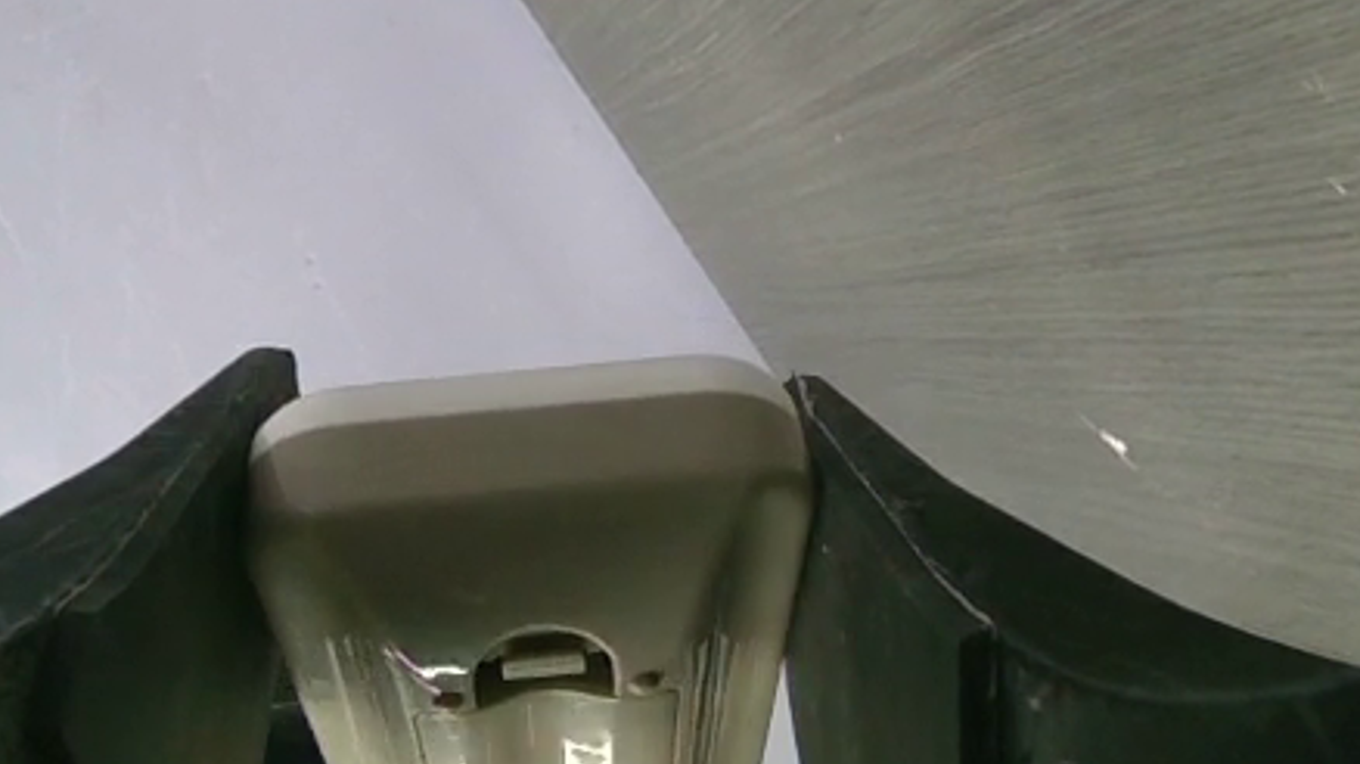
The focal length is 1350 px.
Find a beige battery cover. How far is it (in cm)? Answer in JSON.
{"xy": [526, 529], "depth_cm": 11.1}
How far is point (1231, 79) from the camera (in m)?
0.255
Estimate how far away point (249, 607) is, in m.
0.119
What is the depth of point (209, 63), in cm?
74.8
